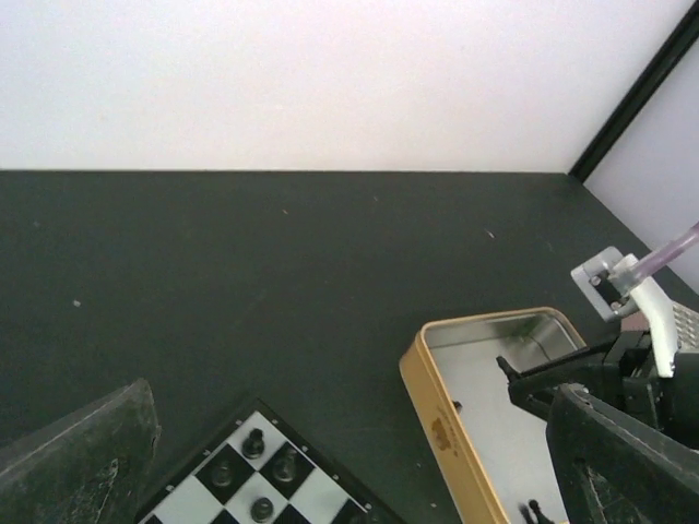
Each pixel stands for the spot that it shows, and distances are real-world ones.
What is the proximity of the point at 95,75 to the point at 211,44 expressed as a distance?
0.13 m

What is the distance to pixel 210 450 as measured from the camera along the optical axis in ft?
1.02

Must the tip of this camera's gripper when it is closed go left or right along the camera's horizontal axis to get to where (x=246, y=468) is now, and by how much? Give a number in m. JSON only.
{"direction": "left", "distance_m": 0.077}

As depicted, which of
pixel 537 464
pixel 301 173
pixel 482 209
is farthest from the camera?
pixel 482 209

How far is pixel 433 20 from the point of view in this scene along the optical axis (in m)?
0.54

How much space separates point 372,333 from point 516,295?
215 millimetres

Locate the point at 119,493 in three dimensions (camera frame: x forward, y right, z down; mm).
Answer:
(82, -45, 45)

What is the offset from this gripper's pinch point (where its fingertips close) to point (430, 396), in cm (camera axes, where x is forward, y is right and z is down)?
(27.5, 6.9, 8.2)

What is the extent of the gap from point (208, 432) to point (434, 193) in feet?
1.54

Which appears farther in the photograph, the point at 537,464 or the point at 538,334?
the point at 538,334

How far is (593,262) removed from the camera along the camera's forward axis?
0.857 feet

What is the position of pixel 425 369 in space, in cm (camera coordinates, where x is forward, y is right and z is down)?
(37.8, 6.5, 9.3)

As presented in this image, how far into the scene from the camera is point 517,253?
0.61m

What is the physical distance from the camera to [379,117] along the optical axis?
624mm

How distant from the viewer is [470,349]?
1.507 feet

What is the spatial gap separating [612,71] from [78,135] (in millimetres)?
809

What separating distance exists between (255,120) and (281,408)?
37.5 centimetres

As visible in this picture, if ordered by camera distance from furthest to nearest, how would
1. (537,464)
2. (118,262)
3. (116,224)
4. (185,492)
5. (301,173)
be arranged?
1. (301,173)
2. (116,224)
3. (118,262)
4. (537,464)
5. (185,492)

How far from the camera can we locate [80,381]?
1.107ft

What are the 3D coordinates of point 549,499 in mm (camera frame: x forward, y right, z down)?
(368, 173, 205)

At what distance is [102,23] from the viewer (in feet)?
1.40

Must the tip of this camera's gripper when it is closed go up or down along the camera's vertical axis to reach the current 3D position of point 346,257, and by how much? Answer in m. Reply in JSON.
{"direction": "up", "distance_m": 0.042}

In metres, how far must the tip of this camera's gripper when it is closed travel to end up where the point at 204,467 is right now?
0.26

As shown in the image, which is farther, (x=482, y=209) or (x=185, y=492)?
(x=482, y=209)

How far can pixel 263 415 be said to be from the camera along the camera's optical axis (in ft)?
1.12

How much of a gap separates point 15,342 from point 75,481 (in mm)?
359

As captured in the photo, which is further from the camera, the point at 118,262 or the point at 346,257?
the point at 346,257
